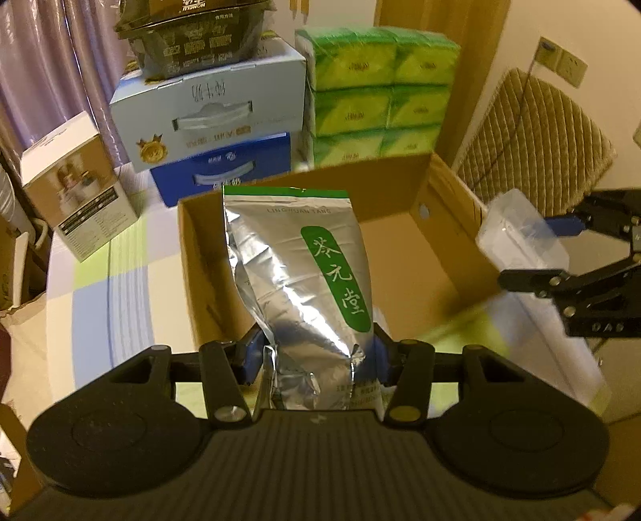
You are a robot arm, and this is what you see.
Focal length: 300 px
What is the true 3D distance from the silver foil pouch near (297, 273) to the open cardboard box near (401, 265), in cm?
Roughly 32.0 cm in a straight line.
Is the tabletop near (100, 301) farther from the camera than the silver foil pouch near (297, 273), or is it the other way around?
It would be the tabletop.
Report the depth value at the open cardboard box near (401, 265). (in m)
It's about 0.424 m away.
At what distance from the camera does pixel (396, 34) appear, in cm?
35.4 cm, roughly.
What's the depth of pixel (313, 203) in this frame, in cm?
Depth: 16.6 cm.
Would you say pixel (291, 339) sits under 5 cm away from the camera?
no
